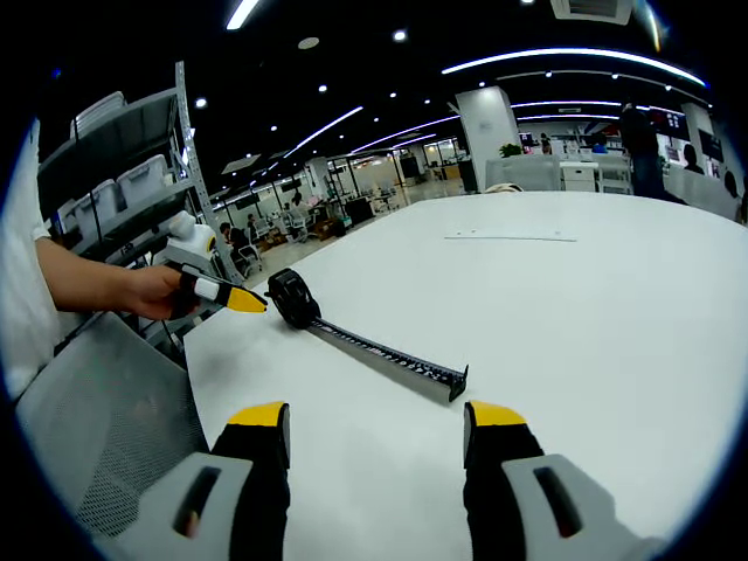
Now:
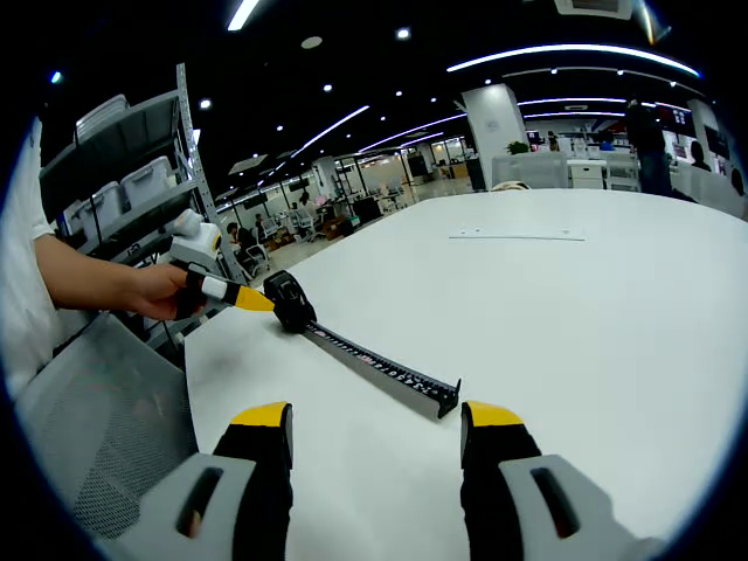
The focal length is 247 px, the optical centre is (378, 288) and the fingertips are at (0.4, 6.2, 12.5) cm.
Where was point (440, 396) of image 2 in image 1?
[449, 381]
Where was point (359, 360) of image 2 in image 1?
[368, 352]
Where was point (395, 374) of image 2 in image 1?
[405, 364]
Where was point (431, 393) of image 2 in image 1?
[441, 379]
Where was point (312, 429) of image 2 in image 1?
[311, 428]
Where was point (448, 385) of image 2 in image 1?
[456, 371]
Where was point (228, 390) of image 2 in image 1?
[231, 388]
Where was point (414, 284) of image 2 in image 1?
[415, 282]
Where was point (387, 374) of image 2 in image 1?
[397, 364]
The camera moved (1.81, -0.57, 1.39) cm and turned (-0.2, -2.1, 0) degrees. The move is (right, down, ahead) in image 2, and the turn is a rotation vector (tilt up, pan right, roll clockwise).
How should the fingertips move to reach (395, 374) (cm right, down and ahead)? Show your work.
Match in image 1: (405, 364)
Lens distortion: small
Without the rotation = (405, 364) rotated by (0.2, 2.1, 0) degrees = (414, 363)
Disparity in x = 414 - 395 = 19 px
Pixels from centre = 414 - 378 = 36 px
Depth = (focal length × move right - pixels from centre × move ahead) / disparity = (247 × 1.81 - 36 × 1.39) / 19 = (447.07 - 50.04) / 19 = 397.03 / 19 = 20.9 cm
Right of the camera ≈ 1.5 cm
Down from the camera ≈ 7.6 cm
Offset = (right, down, depth) - fingertips = (1.5, 7.6, 20.9) - (0.4, 6.2, 12.5) = (1.1, 1.4, 8.4) cm
Between the fingers? no
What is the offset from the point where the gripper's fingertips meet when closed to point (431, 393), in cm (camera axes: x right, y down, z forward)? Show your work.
Match in image 1: (441, 379)
Lens distortion: small
Without the rotation = (441, 379) rotated by (0.2, 2.1, 0) degrees = (451, 379)
Disparity in x = 451 - 431 = 20 px
Pixels from centre = 451 - 378 = 73 px
Depth = (focal length × move right - pixels from centre × move ahead) / disparity = (247 × 1.81 - 73 × 1.39) / 20 = (447.07 - 101.47) / 20 = 345.6 / 20 = 17.3 cm
Right of the camera ≈ 4.1 cm
Down from the camera ≈ 8.0 cm
Offset = (right, down, depth) - fingertips = (4.1, 8.0, 17.3) - (0.4, 6.2, 12.5) = (3.7, 1.8, 4.8) cm
Between the fingers? no
